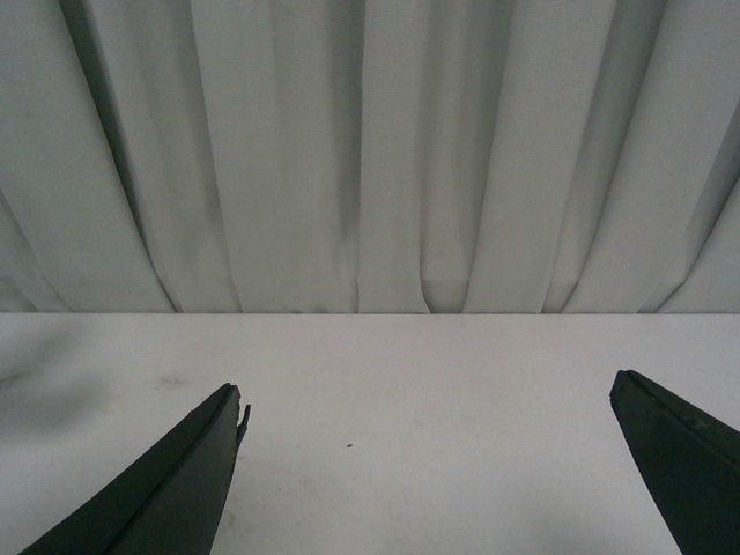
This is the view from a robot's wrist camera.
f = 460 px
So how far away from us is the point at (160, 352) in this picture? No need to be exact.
~53 centimeters.

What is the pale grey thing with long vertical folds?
It is a curtain.

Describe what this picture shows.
Two dark gripper fingers reach over an empty, slightly marked white surface, with a pale grey curtain hanging behind it.

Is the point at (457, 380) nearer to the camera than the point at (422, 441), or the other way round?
The point at (422, 441).

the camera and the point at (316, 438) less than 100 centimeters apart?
Yes.

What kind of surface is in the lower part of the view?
A flat white surface with a few small marks

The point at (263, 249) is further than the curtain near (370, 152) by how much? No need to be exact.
~8 centimeters.

